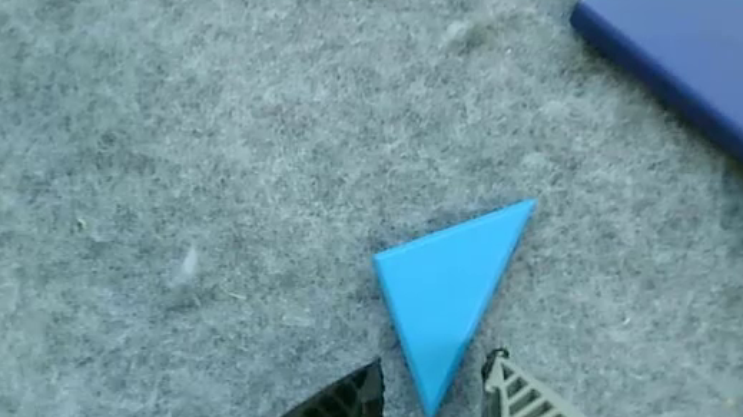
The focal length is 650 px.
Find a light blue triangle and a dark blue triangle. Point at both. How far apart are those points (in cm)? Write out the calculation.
Light blue triangle: at (437, 280), depth ≈ 12.8 cm
Dark blue triangle: at (673, 12), depth ≈ 12.4 cm
Difference across the image ≈ 6.8 cm
Depth difference = 12.8 - 12.4 = 0.4 cm
Total distance = √(difference across the image² + depth difference²) = √(6.8² + 0.4²) = 6.8 cm
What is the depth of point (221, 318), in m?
0.142
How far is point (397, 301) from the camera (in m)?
0.129
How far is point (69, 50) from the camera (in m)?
0.153
